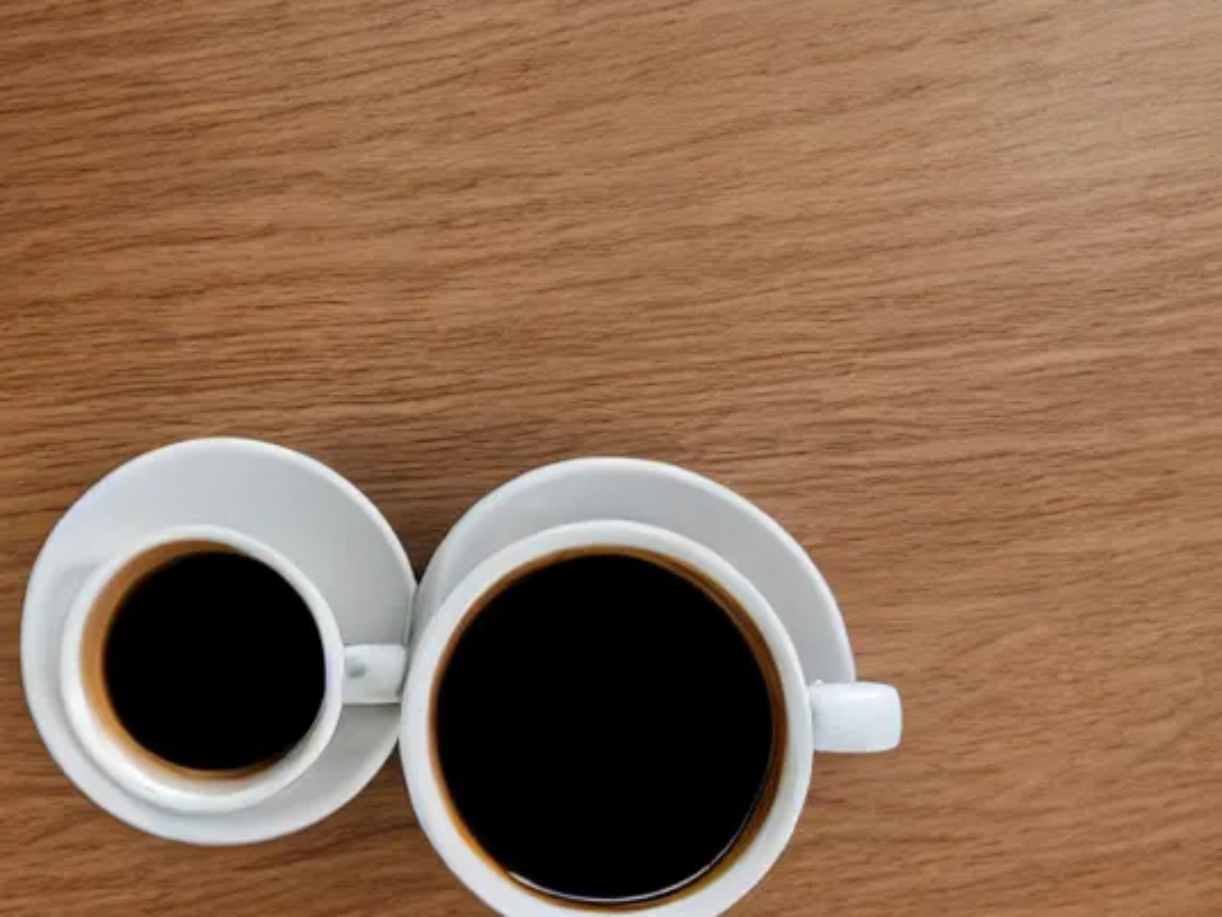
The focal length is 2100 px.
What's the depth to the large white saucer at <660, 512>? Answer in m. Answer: Maybe 0.555 m.
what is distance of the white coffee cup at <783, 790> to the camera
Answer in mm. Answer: Somewhere near 508 mm.
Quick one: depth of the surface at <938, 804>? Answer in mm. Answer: That's 588 mm.
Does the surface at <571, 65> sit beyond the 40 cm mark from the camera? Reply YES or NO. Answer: YES.
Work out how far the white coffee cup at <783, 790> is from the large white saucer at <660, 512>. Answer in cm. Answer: roughly 8.6 cm
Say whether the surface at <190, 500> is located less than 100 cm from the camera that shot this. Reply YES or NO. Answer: YES.
